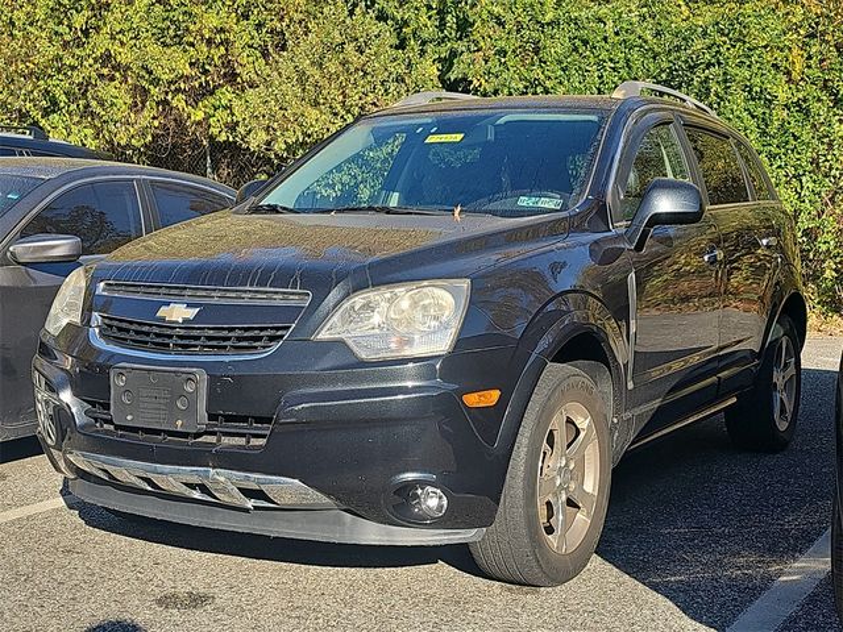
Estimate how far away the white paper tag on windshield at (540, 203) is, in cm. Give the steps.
Endpoints: (516, 201), (562, 203)
Physical span ≈ 18.4 cm
Span in pixels = √((562 − 516)² + (203 − 201)²) = 46 px
Focal length ≈ 1200 px
Distance from the camera = focal length × physical span ÷ span in pixels = 1200 × 18.4 ÷ 46 = 480.0 cm
